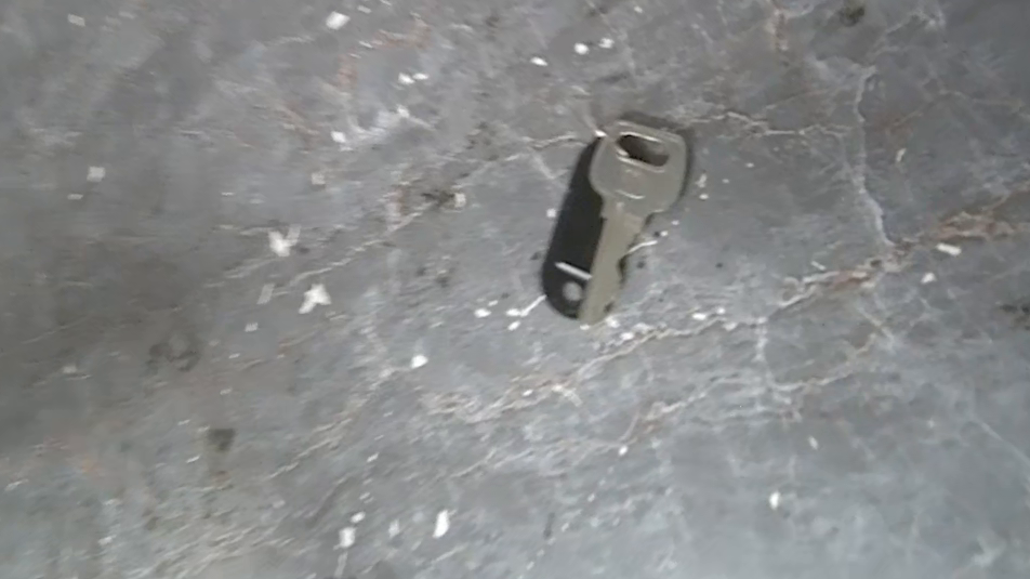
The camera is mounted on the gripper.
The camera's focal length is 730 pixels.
- check: width of the keys near (x=616, y=221) < 5 centimeters? Return a boolean.
= true
- Compute the depth of the keys near (x=616, y=221) in camera coordinates. In centimeters, please. Just the number.
= 19.6
- length the keys near (x=616, y=221) please
In centimeters, please. Just the number.
= 5.6
